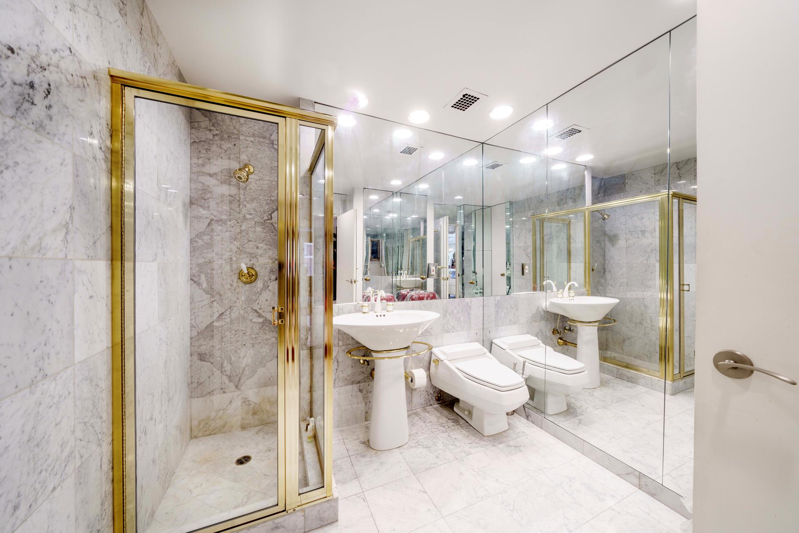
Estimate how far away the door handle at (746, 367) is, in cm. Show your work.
Opposite edges: (713, 357), (796, 384)
Actual size ~ 20.6 cm
Size in the image = sqrt((796 - 713)**2 + (384 - 357)**2) = 87 px
Focal length ~ 270 px
Distance from the camera = focal length * actual size / size in the image = 270 * 20.6 / 87 = 63.9 cm
